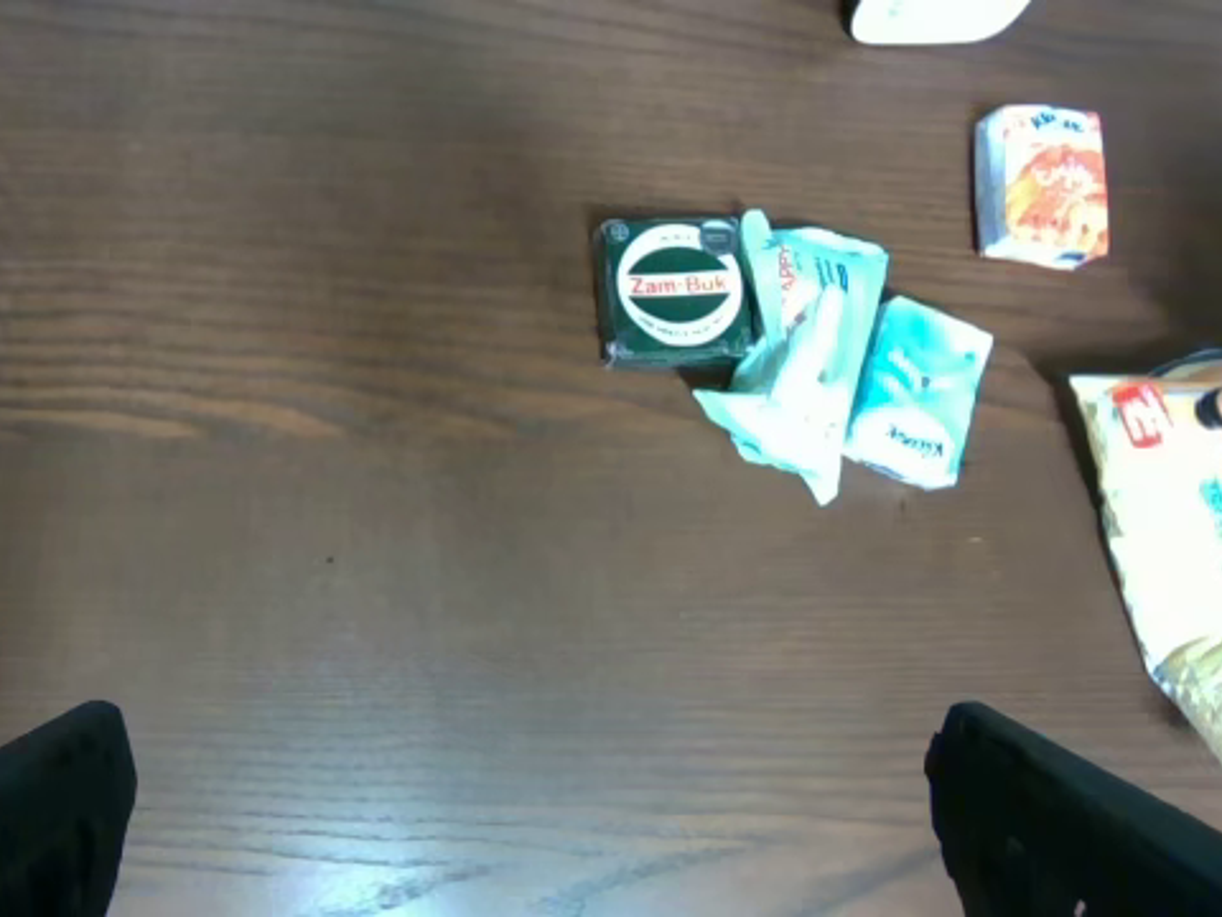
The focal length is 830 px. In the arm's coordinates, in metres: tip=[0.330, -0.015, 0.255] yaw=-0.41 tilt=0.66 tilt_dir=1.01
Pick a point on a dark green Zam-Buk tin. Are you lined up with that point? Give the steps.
Dark green Zam-Buk tin: at (678, 309)
Going straight down, the gripper lands at: (450, 657)
Offset right in the image ≈ 0.094 m
Offset up in the image ≈ 0.149 m
Image right, in the arm's axes = (cos(yaw), sin(yaw)) = (cos(-0.41), sin(-0.41)) = (0.917, -0.399)
Image up, in the arm's axes = (-sin(yaw), cos(yaw)) = (0.399, 0.917)
Move = offset right · image right + offset up · image up = 0.094 · (0.917, -0.399) + 0.149 · (0.399, 0.917) = (0.146, 0.099) m
New position = tip + move = (0.330, -0.015) + (0.146, 0.099) = (0.476, 0.084) m
Distance to move = √(0.146² + 0.099²) = 0.176 m
Lined up (within 0.02 m)? 0.176 ≥ 0.02, so no
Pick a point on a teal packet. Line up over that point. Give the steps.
Teal packet: at (933, 347)
Going straight down, the gripper lands at: (450, 657)
Offset right in the image ≈ 0.209 m
Offset up in the image ≈ 0.136 m
Image right, in the arm's axes = (cos(yaw), sin(yaw)) = (cos(-0.41), sin(-0.41)) = (0.917, -0.399)
Image up, in the arm's axes = (-sin(yaw), cos(yaw)) = (0.399, 0.917)
Move = offset right · image right + offset up · image up = 0.209 · (0.917, -0.399) + 0.136 · (0.399, 0.917) = (0.246, 0.041) m
New position = tip + move = (0.330, -0.015) + (0.246, 0.041) = (0.576, 0.026) m
Distance to move = √(0.246² + 0.041²) = 0.249 m
Lined up before the move (within 0.02 m)? 0.249 ≥ 0.02, so no
